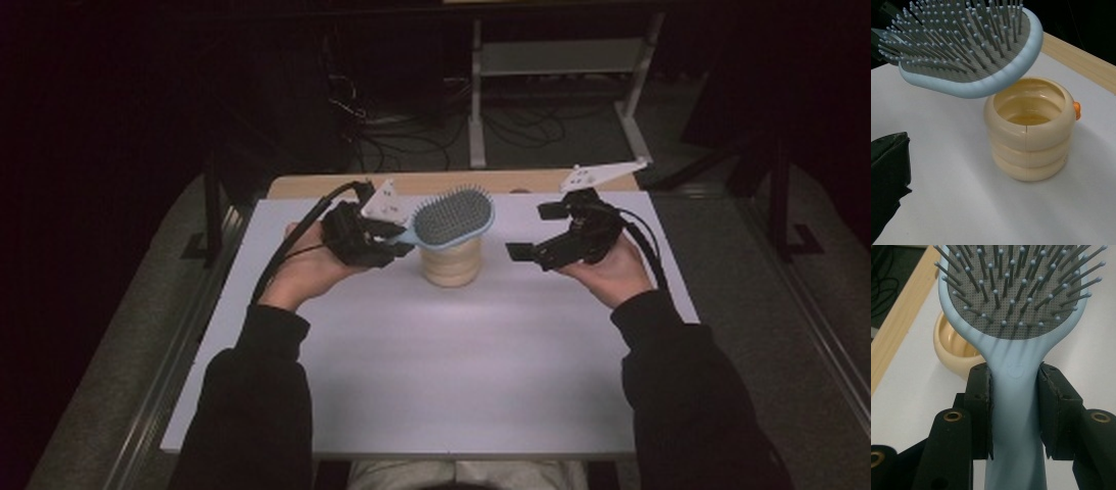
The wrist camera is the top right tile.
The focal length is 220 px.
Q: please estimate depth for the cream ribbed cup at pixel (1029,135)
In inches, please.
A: The cream ribbed cup at pixel (1029,135) has a depth from the camera of 8.5 in.
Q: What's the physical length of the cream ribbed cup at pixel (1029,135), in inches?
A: The overall length of the cream ribbed cup at pixel (1029,135) works out to 4.9 in.
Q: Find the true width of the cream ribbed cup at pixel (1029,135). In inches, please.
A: The span of the cream ribbed cup at pixel (1029,135) from edge to edge is 3.5 in.
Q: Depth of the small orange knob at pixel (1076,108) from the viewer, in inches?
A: The depth at the small orange knob at pixel (1076,108) is 9.3 in.
